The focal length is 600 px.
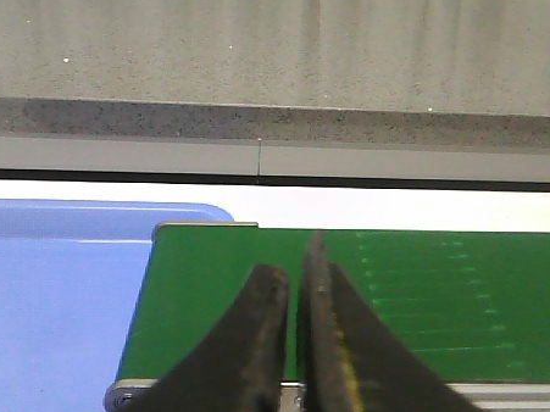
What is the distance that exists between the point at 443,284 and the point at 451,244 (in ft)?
0.17

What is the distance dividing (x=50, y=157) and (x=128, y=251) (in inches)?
6.57

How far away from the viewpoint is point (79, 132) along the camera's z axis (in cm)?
61.6

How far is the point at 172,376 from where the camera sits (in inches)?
3.06

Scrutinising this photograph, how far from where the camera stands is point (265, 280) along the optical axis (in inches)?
4.22

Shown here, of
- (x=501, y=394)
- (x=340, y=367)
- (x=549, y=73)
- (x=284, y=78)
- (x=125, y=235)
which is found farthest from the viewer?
(x=549, y=73)

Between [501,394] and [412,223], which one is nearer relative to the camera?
[501,394]

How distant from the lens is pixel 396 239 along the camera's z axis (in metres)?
0.46

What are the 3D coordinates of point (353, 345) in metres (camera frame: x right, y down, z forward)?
(0.011, 0.019, 0.084)

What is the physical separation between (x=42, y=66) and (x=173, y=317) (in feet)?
1.36

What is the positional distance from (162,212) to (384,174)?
9.76 inches

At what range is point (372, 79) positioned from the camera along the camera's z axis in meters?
0.69

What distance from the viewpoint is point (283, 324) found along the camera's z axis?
0.332 feet

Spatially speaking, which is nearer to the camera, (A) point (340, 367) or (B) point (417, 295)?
(A) point (340, 367)

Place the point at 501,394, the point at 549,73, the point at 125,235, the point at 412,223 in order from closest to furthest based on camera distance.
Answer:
the point at 501,394 < the point at 125,235 < the point at 412,223 < the point at 549,73

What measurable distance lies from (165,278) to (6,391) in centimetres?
12.3

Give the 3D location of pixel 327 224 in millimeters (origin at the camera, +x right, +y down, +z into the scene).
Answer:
(52, 19, 596)

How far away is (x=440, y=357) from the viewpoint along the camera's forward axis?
1.166 ft

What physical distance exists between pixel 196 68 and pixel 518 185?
388 mm

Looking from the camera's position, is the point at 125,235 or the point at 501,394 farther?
the point at 125,235

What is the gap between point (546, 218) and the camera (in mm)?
611

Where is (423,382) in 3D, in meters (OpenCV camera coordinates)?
(0.018, 0.021, 0.074)

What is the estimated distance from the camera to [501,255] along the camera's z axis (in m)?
0.44
